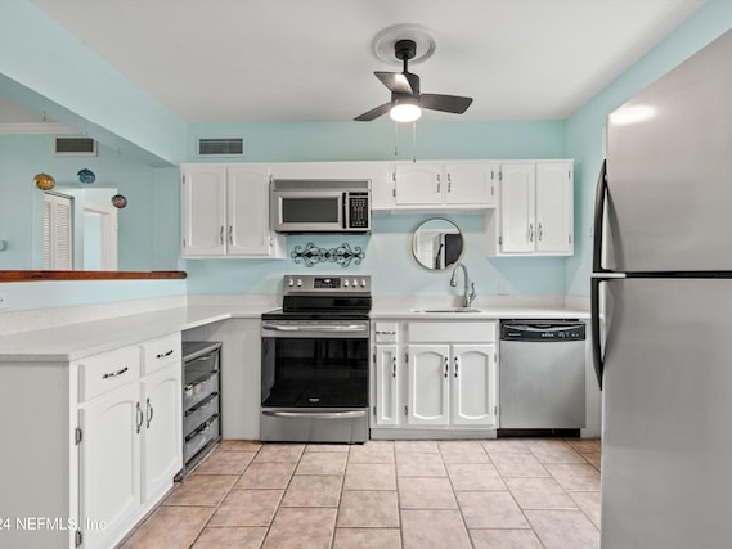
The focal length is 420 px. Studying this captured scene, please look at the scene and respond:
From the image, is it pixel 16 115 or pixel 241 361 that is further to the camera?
pixel 16 115

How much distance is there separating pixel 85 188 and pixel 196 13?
255 centimetres

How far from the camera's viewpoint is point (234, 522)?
2098 millimetres

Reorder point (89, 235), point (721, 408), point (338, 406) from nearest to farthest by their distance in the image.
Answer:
point (721, 408)
point (338, 406)
point (89, 235)

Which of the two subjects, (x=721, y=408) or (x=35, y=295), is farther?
(x=35, y=295)

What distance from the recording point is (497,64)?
2701mm

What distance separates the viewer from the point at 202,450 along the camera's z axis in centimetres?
281

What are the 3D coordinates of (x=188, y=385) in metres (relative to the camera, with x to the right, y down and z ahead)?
(-1.10, 0.68, 2.62)

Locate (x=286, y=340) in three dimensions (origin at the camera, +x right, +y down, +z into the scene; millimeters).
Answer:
(-582, 481, 3087)

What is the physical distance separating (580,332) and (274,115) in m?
3.01

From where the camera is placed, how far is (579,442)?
3005mm

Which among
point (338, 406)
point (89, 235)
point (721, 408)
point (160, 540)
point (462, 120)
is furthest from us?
point (89, 235)

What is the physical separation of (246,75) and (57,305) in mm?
1851

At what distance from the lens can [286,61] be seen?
8.81ft

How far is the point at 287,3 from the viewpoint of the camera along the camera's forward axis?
2.12 m

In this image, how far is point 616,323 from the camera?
1.25 metres

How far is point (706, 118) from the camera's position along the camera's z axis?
3.00 ft

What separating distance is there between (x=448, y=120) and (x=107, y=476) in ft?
11.3

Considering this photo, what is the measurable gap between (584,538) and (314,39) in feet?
9.70

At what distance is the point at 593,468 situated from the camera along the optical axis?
261cm

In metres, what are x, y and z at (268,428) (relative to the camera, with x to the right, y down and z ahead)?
(-0.71, 1.12, 3.05)

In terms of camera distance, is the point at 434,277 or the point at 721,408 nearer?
the point at 721,408

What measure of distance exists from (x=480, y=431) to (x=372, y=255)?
5.52 ft
